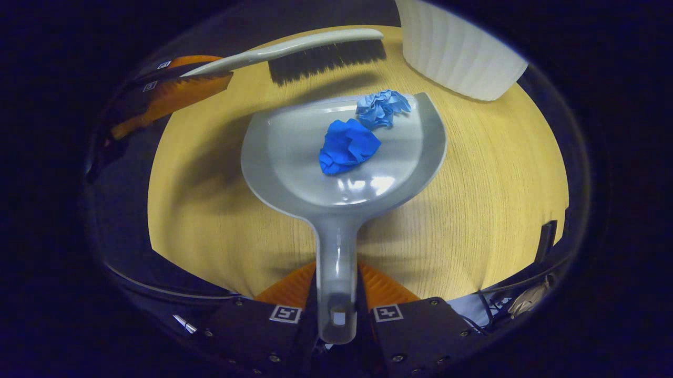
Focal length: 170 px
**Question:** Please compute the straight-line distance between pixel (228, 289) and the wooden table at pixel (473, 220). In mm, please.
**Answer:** roughly 347mm

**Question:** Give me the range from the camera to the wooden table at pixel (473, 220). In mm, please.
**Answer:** Around 134mm.

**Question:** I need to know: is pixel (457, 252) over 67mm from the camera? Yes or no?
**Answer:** Yes

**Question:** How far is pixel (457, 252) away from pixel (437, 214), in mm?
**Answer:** roughly 55mm

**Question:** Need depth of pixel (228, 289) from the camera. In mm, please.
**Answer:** Around 180mm.

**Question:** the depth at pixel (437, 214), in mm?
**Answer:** Pixel (437, 214) sits about 145mm away.

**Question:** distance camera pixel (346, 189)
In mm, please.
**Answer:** 160mm or so.

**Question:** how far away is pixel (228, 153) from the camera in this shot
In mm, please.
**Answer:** Estimated at 211mm.

